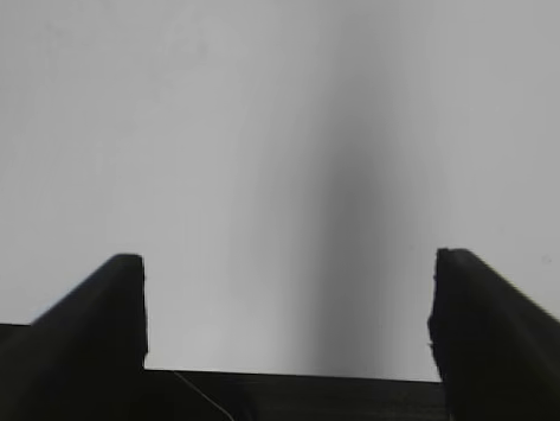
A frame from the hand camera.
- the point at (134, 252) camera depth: 40.5 cm
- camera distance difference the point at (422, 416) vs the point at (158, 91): 72.3 cm
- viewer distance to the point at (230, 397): 112.4 cm
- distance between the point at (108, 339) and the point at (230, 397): 107.7 cm
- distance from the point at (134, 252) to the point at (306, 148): 13.8 cm
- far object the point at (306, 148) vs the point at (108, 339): the point at (306, 148)
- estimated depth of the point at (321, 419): 113.9 cm
